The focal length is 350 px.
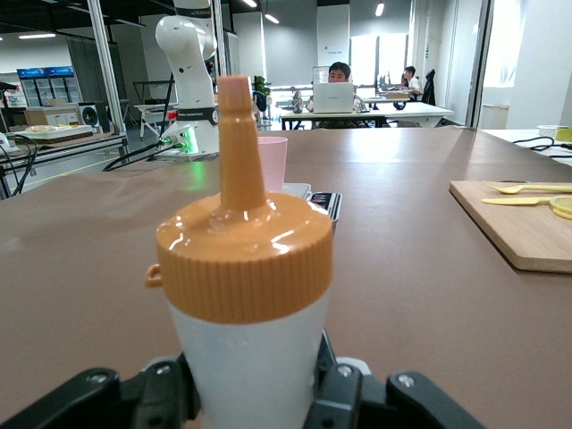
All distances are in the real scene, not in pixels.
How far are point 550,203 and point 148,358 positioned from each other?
572mm

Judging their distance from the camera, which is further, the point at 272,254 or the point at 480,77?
the point at 480,77

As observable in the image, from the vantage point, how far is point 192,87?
3.379 ft

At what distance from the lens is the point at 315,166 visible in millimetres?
905

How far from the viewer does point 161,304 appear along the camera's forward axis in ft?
1.110

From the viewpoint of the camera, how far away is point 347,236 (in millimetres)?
479

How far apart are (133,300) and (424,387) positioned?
0.312 metres

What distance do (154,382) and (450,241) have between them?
43.0 centimetres

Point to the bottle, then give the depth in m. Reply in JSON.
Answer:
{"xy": [246, 313], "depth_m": 0.089}

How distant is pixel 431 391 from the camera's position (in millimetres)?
103

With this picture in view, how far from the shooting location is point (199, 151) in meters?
1.085

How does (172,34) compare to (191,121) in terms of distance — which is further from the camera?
(191,121)

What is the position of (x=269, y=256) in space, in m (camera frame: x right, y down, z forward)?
(-0.005, 0.010, 0.086)

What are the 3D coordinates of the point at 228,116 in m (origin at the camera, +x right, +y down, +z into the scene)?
(-0.016, -0.026, 0.091)

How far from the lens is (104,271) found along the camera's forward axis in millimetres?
406

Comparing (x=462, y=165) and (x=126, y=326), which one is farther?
(x=462, y=165)

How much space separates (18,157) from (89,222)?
1.072 meters

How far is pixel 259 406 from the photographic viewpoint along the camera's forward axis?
109 millimetres
